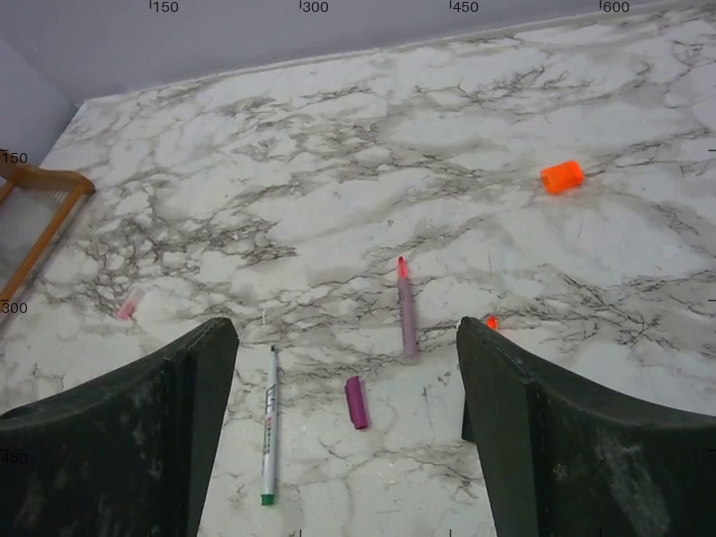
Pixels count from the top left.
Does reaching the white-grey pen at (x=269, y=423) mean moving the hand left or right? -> left
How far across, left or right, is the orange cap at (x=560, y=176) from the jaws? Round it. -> 19 centimetres right
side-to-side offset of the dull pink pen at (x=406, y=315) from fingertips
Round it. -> 5 centimetres right
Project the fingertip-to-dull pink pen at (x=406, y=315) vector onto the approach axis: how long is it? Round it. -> ~14 centimetres
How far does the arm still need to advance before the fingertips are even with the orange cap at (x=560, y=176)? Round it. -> ~25 centimetres
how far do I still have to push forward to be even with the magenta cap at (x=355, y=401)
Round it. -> ~7 centimetres
